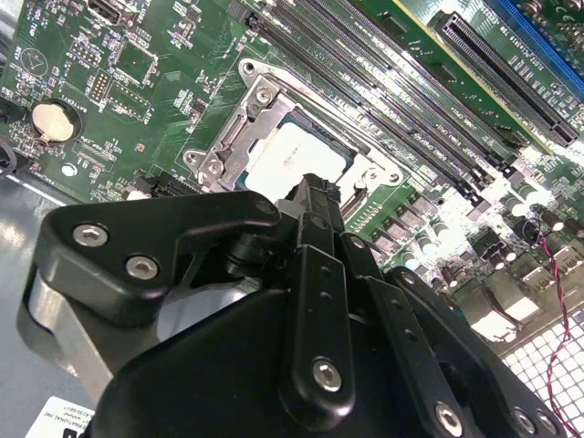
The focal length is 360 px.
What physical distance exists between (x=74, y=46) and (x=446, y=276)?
0.24 meters

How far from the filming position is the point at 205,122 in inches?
7.25

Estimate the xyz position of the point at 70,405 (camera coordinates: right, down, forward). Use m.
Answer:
(-0.084, 0.072, 0.137)

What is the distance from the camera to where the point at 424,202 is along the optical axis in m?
0.20

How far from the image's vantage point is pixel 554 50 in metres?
0.15

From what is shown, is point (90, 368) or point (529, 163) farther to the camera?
point (529, 163)

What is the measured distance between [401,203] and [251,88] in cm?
10.3

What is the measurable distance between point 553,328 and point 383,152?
0.448 feet

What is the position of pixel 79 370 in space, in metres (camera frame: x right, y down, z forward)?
(-0.039, 0.028, 0.066)

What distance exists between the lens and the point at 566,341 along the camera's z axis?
0.624 feet

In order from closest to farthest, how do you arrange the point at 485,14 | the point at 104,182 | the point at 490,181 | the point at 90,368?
the point at 90,368, the point at 485,14, the point at 490,181, the point at 104,182

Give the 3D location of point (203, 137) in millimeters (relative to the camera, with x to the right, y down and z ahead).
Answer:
(-45, -42, 188)

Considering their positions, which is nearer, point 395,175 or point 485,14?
point 485,14

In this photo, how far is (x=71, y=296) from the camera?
2.64 inches

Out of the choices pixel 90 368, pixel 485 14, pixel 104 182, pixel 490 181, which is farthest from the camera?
pixel 104 182

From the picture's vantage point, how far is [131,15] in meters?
0.16

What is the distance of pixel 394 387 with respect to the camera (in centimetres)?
7.2

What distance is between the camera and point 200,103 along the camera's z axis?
0.18 metres

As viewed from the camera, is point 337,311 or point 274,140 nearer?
point 337,311

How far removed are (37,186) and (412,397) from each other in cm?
21.7

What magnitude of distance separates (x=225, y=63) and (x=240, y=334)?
139 mm

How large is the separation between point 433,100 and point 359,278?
114 millimetres

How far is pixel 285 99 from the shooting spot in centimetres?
17.1
